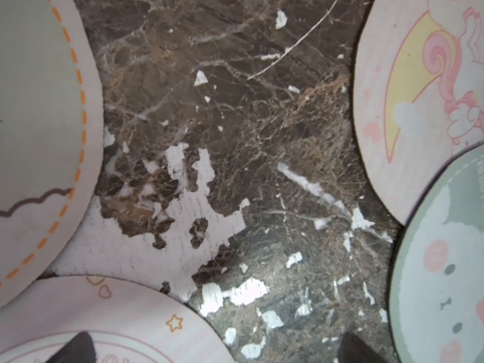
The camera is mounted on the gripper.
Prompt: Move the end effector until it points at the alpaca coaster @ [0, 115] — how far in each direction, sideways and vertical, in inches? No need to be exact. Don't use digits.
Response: Three inches to the left, three inches up

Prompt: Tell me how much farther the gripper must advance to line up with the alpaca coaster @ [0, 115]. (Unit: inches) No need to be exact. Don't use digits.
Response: Two inches

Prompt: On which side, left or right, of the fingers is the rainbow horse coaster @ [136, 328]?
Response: Left

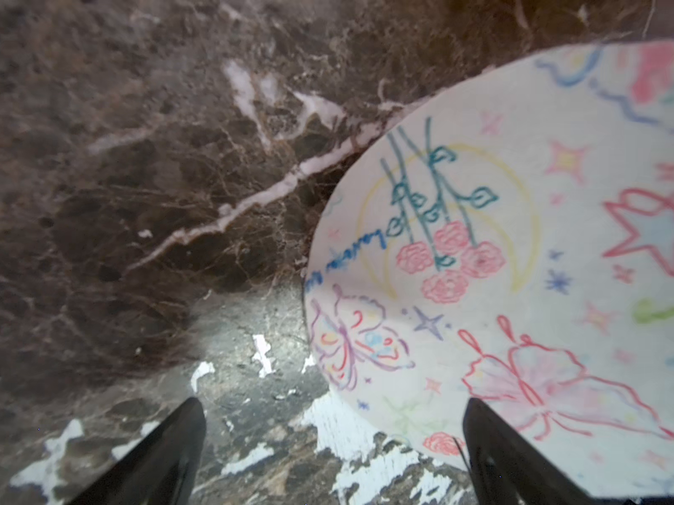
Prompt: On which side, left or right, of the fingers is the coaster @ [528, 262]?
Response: Right

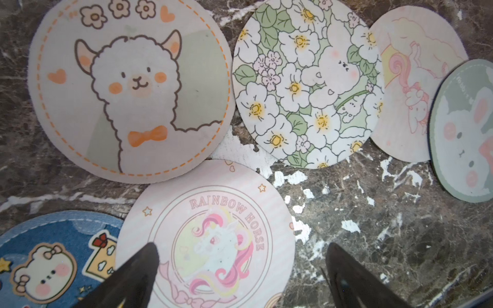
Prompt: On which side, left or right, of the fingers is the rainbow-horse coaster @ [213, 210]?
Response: Left

